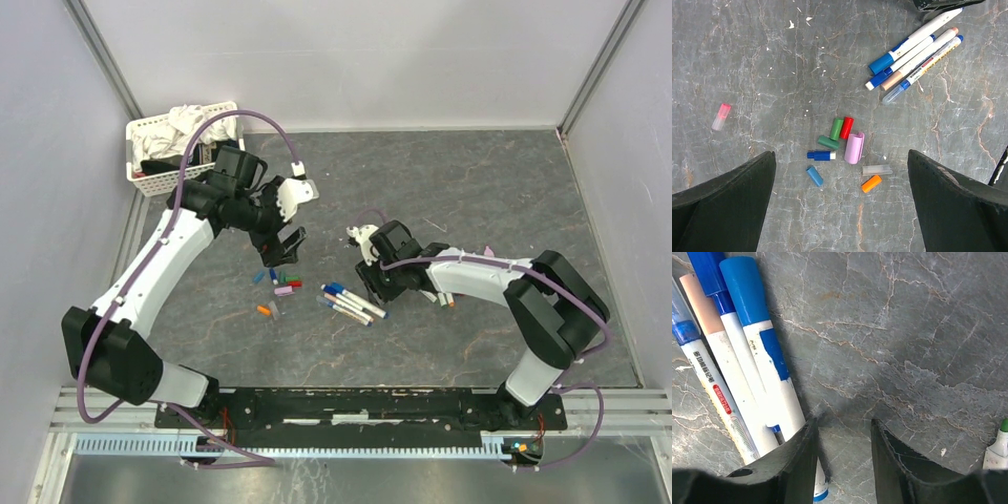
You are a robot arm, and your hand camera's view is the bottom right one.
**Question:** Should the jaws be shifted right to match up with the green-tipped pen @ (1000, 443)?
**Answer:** Yes

